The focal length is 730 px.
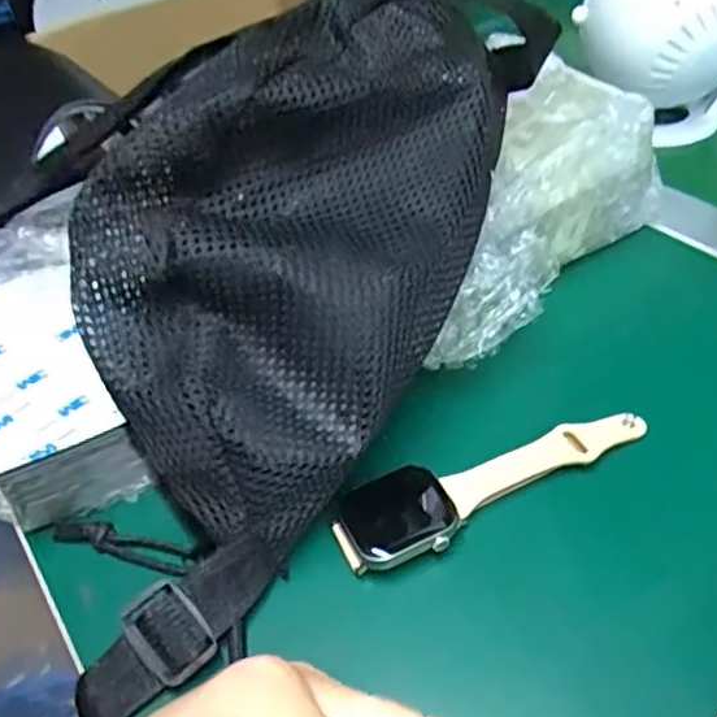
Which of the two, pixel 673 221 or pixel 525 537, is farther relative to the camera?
pixel 673 221

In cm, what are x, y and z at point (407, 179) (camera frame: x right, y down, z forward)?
(2.0, -7.3, 30.0)

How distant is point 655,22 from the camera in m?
0.428

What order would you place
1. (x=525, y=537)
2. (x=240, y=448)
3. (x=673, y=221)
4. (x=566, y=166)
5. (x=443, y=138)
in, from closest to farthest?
(x=240, y=448), (x=525, y=537), (x=443, y=138), (x=566, y=166), (x=673, y=221)

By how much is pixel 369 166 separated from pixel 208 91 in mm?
65

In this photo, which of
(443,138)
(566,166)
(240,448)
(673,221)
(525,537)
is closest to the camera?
(240,448)

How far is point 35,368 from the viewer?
0.316 metres

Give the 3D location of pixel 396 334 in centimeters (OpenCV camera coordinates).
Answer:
(1.5, -0.9, 27.3)

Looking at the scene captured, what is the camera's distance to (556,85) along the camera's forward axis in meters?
0.396

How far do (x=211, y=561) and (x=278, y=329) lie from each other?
0.276ft

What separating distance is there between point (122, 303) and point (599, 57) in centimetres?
36.0

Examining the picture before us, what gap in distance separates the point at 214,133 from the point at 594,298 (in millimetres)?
200

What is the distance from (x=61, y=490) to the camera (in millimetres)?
291

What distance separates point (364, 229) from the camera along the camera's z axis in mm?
285

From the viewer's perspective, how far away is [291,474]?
25.0 cm

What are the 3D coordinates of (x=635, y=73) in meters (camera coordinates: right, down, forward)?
(0.172, -0.177, 0.446)

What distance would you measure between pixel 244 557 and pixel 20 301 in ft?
0.564

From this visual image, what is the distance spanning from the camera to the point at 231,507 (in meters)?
0.253

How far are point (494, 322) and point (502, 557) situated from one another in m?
0.098

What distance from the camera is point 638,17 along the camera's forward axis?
435 millimetres

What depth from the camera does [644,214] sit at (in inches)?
15.53

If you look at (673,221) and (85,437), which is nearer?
(85,437)
